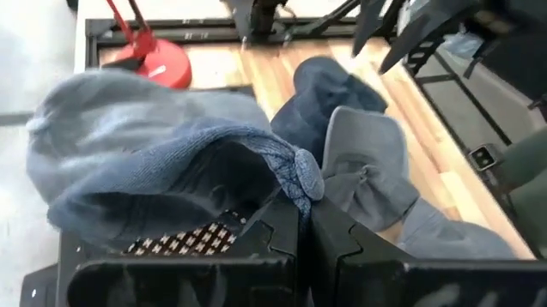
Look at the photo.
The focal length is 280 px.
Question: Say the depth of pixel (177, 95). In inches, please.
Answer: 11.7

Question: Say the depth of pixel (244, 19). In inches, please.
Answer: 26.5

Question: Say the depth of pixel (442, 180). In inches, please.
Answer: 22.4

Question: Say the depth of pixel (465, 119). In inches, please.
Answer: 79.3

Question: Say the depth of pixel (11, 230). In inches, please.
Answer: 43.3

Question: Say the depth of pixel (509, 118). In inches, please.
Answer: 83.2

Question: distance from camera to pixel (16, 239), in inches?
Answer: 42.6

